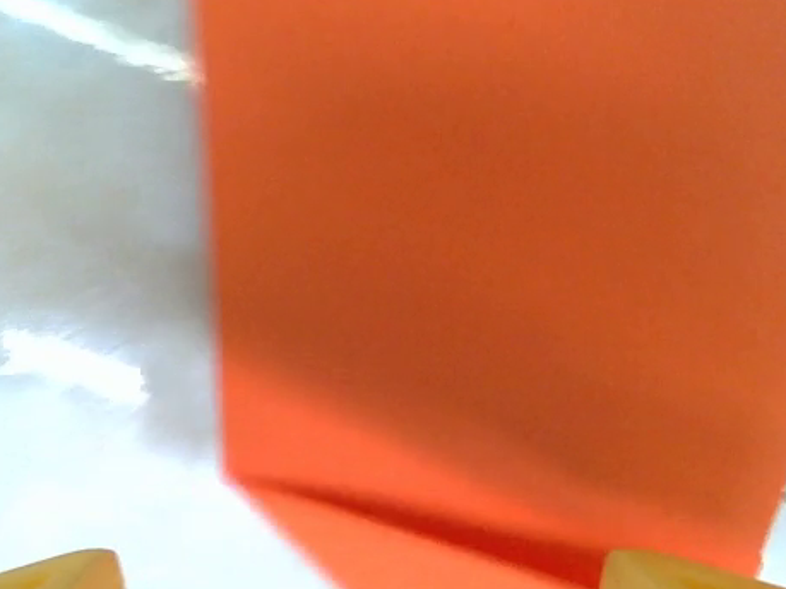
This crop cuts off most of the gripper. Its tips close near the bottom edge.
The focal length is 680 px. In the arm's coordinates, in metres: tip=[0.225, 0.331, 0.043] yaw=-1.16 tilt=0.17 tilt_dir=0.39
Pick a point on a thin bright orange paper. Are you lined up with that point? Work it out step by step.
Thin bright orange paper: pixel (555, 170)
Spot straight below the gripper: (362, 458)
Error right in the image ≈ 0.033 m
Error up in the image ≈ 0.053 m
Image right, in the arm's axes = (cos(yaw), sin(yaw)) = (cos(-1.16), sin(-1.16)) = (0.399, -0.917)
Image up, in the arm's axes = (-sin(yaw), cos(yaw)) = (0.917, 0.399)
Move = error right * image right + error up * image up = 0.033 * (0.399, -0.917) + 0.053 * (0.917, 0.399) = (0.062, -0.009) m
Goal = tip + move = (0.225, 0.331) + (0.062, -0.009) = (0.287, 0.322) m
Distance to move = sqrt(0.062^2 + (-0.009)^2) = 0.063 m
Lined up (within 0.02 m)? 0.063 >= 0.02, so no
